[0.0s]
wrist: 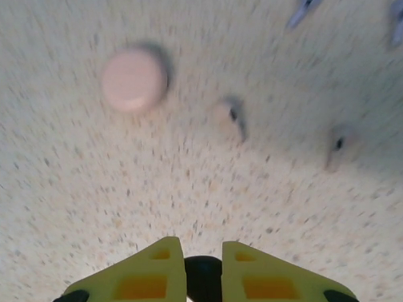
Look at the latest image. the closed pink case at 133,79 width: 0.048 m
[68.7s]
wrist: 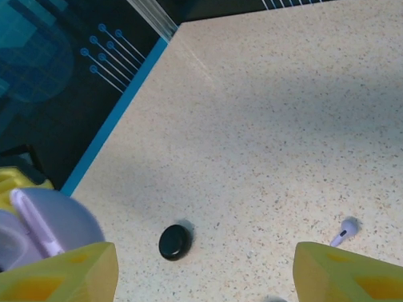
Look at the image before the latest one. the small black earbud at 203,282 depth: 0.089 m
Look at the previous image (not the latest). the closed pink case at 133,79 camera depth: 0.219 m
